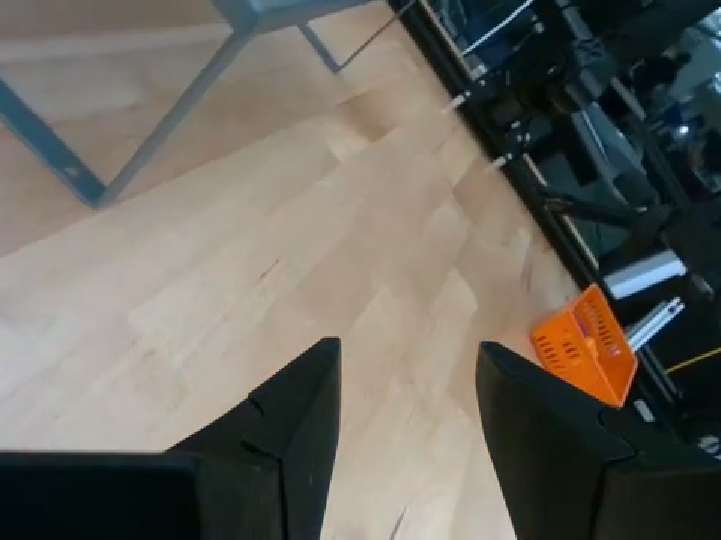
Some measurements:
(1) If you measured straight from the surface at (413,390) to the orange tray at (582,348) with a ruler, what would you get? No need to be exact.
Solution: roughly 0.25 m
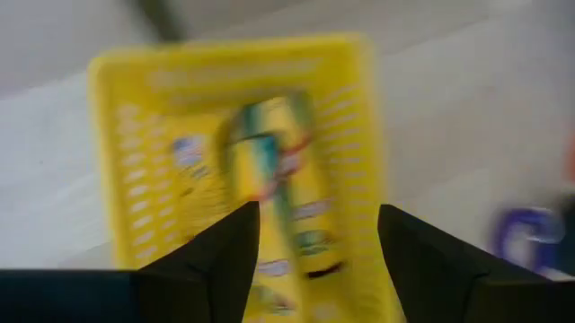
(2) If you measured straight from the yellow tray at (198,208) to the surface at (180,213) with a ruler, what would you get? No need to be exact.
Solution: roughly 0.01 m
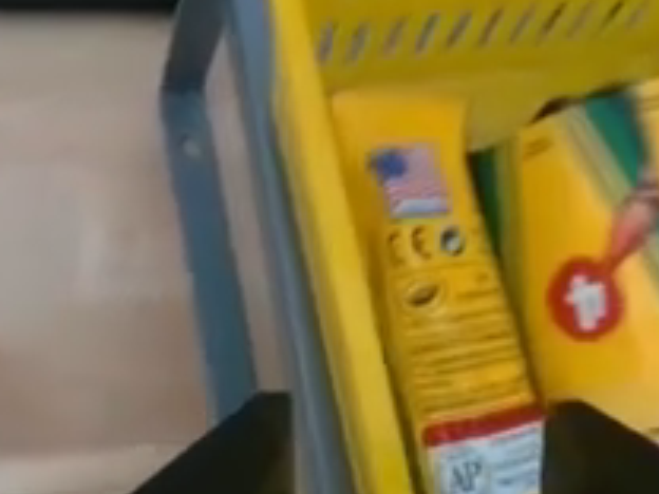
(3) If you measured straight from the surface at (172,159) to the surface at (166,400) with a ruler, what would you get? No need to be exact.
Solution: roughly 0.09 m
